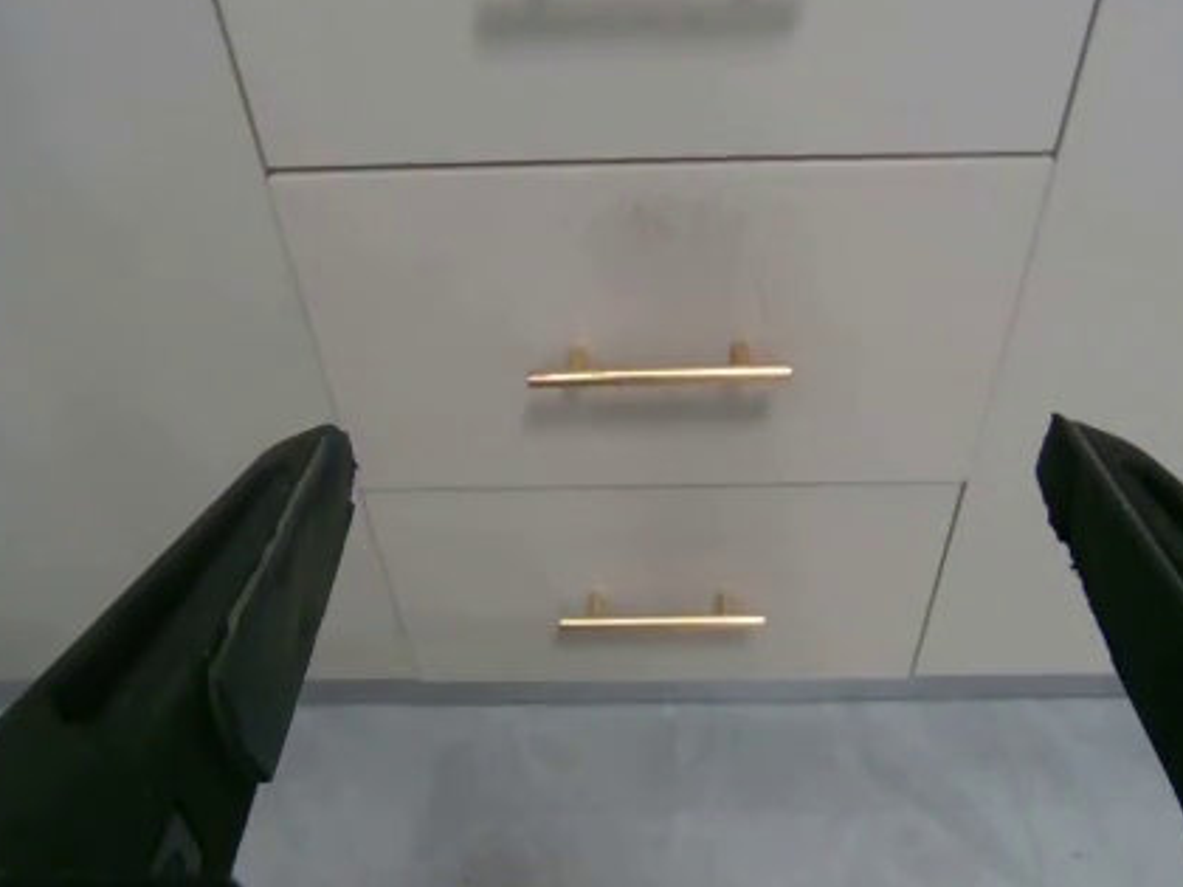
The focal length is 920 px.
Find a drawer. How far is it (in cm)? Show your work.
Position in the image: (415, 63)
Opposite edges: (240, 64), (1074, 64)
Apparent size = 1074 − 240 = 834 px
True size ≈ 42.1 cm
Distance = focal length × true size ÷ apparent size = 920 × 42.1 ÷ 834 = 46.4 cm
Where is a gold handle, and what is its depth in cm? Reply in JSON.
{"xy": [576, 375], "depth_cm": 57.7}
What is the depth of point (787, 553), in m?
0.731
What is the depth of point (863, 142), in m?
0.493
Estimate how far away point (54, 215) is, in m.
0.513
